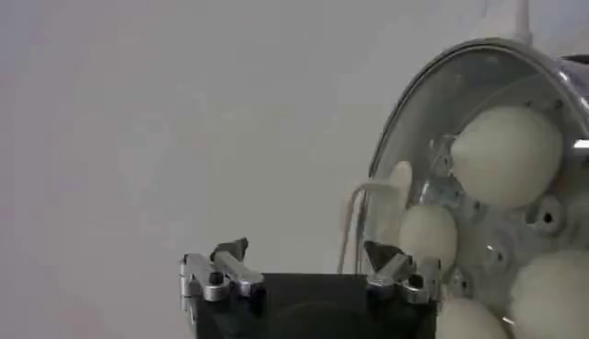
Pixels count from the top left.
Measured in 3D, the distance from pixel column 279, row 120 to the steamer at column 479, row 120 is 0.340 m.
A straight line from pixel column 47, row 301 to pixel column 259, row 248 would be 0.407 m long.
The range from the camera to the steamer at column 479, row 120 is 0.236 m.
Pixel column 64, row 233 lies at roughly 0.543 m from the camera.
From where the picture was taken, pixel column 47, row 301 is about 0.561 m away.
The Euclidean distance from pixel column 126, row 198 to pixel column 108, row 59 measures 0.237 m.
